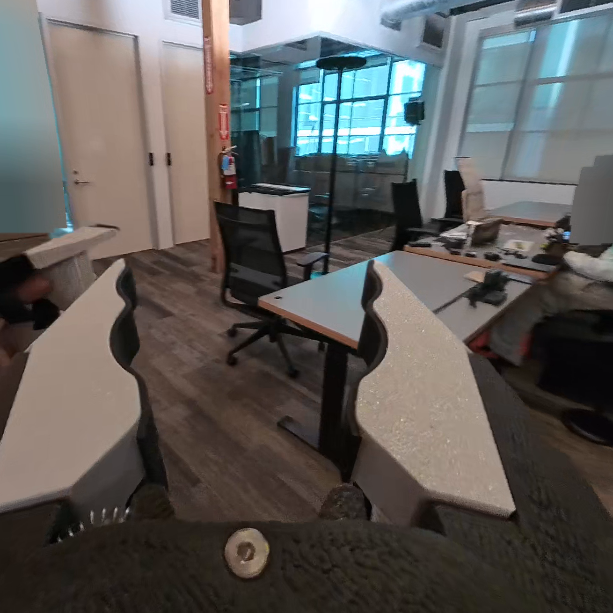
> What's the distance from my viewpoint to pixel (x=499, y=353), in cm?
The camera is 255 centimeters from pixel (x=499, y=353).
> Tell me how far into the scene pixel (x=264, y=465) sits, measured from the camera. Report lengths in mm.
1649 millimeters.
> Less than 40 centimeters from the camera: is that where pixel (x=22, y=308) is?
Yep
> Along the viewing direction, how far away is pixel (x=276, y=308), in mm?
That's 1572 millimeters.
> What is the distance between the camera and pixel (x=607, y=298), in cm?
I'd estimate 222 centimeters.
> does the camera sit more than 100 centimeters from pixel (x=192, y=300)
Yep
